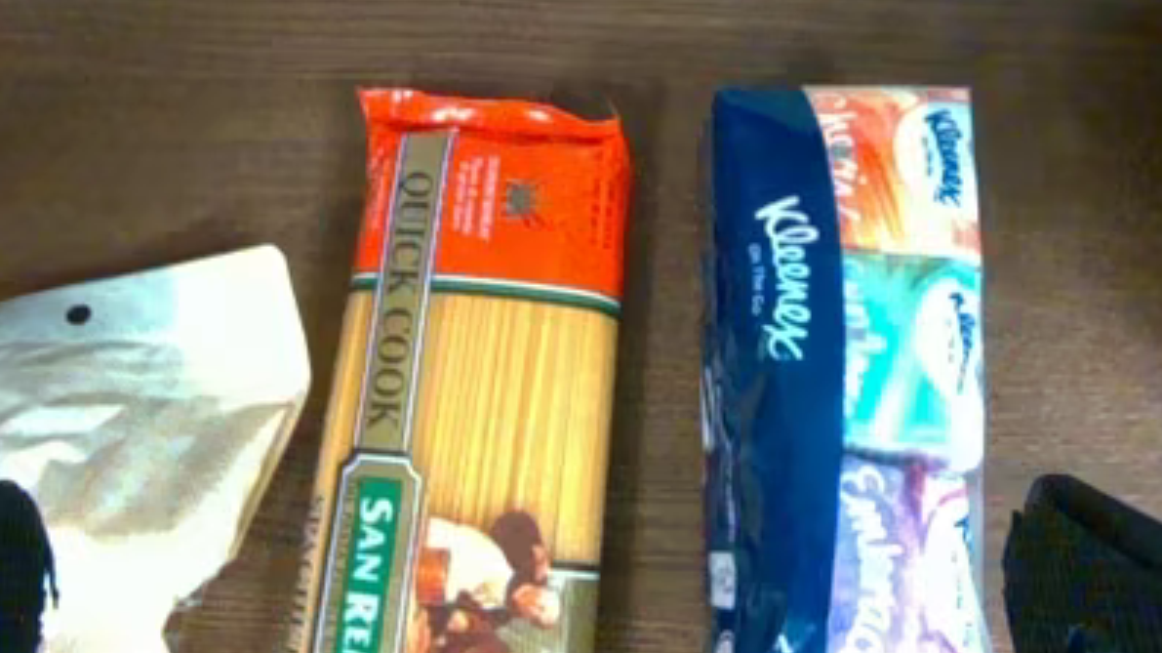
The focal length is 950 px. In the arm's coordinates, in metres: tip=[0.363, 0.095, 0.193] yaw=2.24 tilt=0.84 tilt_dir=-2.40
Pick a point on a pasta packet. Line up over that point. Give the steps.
Pasta packet: pixel (458, 493)
Spot straight below the gripper: (602, 565)
Gap right in the image ≈ -0.039 m
Gap up in the image ≈ 0.018 m
Image right, in the arm's axes = (cos(yaw), sin(yaw)) = (cos(2.24), sin(2.24)) = (-0.620, 0.784)
Image up, in the arm's axes = (-sin(yaw), cos(yaw)) = (-0.784, -0.620)
Move = gap right × image right + gap up × image up = -0.039 × (-0.620, 0.784) + 0.018 × (-0.784, -0.620) = (0.010, -0.042) m
Goal = tip + move = (0.363, 0.095) + (0.010, -0.042) = (0.373, 0.053) m
Distance to move = √(0.010² + (-0.042)²) = 0.043 m
Lined up before the move (within 0.02 m)? 0.043 ≥ 0.02, so no
